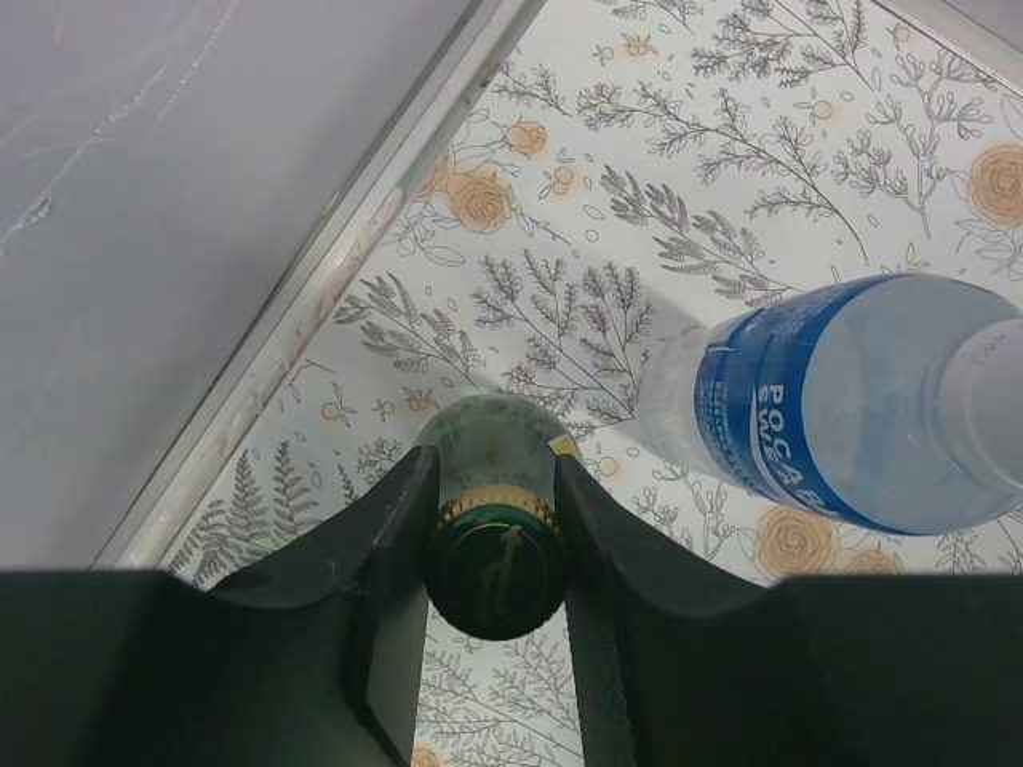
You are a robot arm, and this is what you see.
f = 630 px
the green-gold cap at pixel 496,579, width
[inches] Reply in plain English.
From the image, the width of the green-gold cap at pixel 496,579 is estimated at 1.0 in.
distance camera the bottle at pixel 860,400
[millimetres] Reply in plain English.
From where the picture was taken, the bottle at pixel 860,400 is about 130 mm away.
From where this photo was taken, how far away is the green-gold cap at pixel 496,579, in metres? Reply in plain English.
From the viewpoint of this photo, the green-gold cap at pixel 496,579 is 0.111 m away.
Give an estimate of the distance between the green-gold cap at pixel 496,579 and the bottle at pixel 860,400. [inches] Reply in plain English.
Between the green-gold cap at pixel 496,579 and the bottle at pixel 860,400, the distance is 3.3 in.
